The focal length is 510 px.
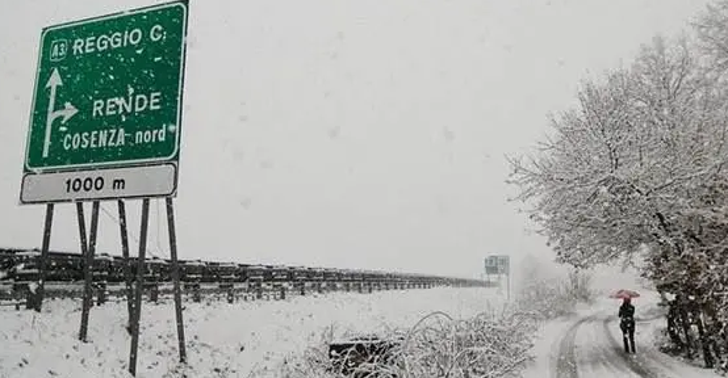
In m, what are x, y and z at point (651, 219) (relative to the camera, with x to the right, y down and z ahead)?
(7.03, 0.76, 12.06)

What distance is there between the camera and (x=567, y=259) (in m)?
14.9

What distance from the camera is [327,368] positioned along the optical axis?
8.16 meters

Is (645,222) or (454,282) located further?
(454,282)

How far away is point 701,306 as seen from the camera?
12055 millimetres

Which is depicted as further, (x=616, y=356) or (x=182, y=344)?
(x=616, y=356)

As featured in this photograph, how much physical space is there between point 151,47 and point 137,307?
15.1ft

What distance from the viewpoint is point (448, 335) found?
8.43 meters

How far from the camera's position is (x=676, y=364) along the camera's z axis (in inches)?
473

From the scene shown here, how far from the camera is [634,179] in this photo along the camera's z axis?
38.2ft

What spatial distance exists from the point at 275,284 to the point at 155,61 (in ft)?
38.5

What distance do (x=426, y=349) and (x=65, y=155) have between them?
7.14 meters

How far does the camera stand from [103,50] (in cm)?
955

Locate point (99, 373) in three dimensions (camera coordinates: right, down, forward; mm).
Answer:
(-4155, 2906, 8201)

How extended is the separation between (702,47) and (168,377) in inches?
761

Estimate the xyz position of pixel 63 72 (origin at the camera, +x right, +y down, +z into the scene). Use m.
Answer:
(-5.61, -2.18, 9.71)

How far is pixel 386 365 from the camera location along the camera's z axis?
7491 mm

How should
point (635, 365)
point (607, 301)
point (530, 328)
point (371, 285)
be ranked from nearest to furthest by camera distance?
point (635, 365), point (530, 328), point (371, 285), point (607, 301)

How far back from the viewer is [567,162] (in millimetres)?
13358

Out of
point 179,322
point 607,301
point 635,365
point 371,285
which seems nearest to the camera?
point 179,322

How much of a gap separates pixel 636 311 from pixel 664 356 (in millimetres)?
23927

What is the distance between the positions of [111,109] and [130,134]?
684 mm

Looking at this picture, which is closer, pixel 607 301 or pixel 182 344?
pixel 182 344
